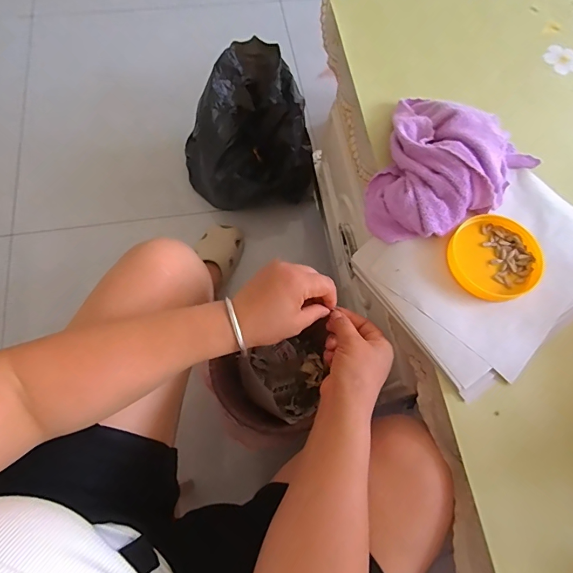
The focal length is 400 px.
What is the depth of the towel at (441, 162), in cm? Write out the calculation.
Opposite edges: (367, 226), (540, 162)
True size ≈ 21.7 cm
Apparent size = √((540 - 367)² + (226 - 162)²) = 184 px
Distance = focal length × true size / apparent size = 400 × 21.7 / 184 = 47.2 cm
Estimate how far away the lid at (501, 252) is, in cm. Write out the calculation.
Opposite edges: (446, 257), (544, 257)
True size ≈ 10.9 cm
Apparent size = 544 - 446 = 98 px
Distance = focal length × true size / apparent size = 400 × 10.9 / 98 = 44.5 cm
